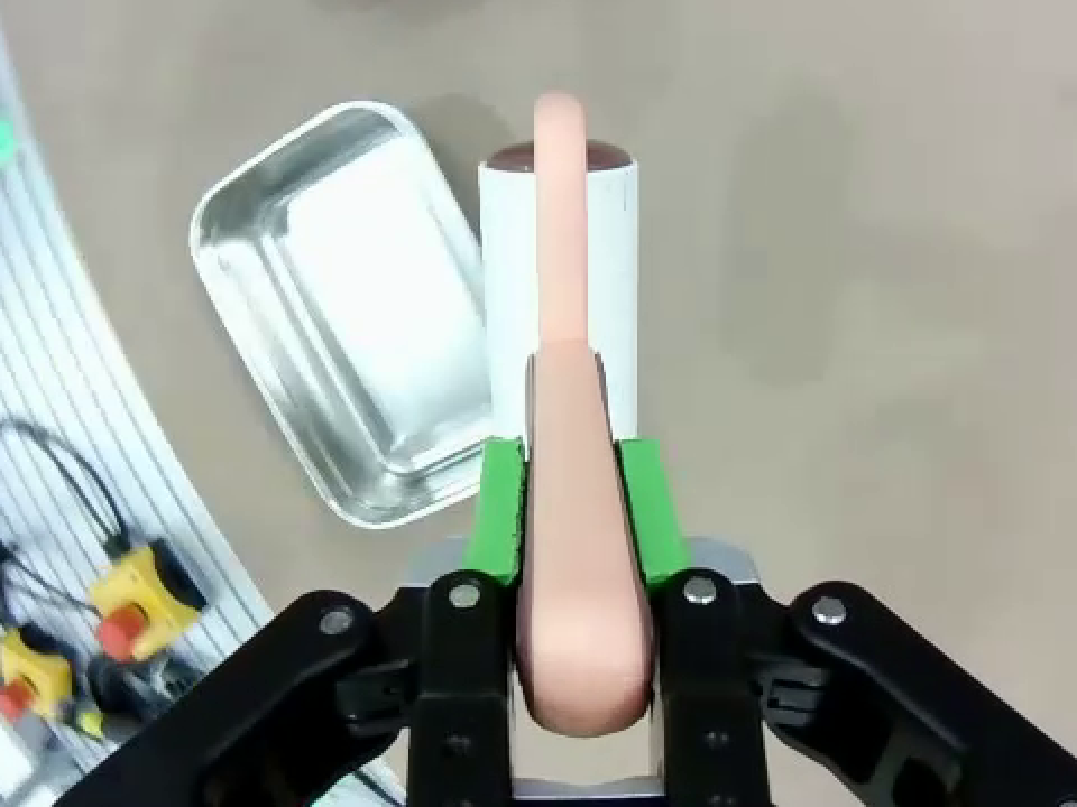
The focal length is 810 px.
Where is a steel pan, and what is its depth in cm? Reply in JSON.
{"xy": [353, 305], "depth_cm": 41.4}
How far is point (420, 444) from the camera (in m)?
0.421
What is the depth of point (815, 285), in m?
0.388
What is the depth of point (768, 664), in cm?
10.0
